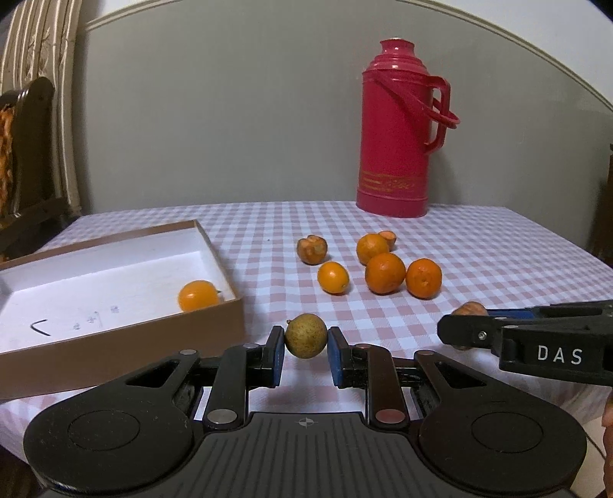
Operator: If I push the red thermos flask from its right side, will it move toward the centre or away from the centre of the photo?
A: away from the centre B: toward the centre
Robot: B
Operator: Which of the red thermos flask or the small brown-green fruit located at [307, 332] could the wrist camera touch with a shorter straight move?
A: the red thermos flask B: the small brown-green fruit
Robot: B
Operator: Sweeping the small brown-green fruit located at [307, 332] away from the red thermos flask means moving it which way in the image, right or left?
A: left B: right
Robot: A
Operator: Does the brown fruit located at [311, 249] fail to be nearer the camera than the small brown-green fruit located at [307, 332]?
A: no B: yes
Robot: B
Operator: Which side edge of the image, left or right, would the brown-sided box located at [90, 312] reach first if pushed sideways along the shortest route out?
A: right B: left
Robot: B
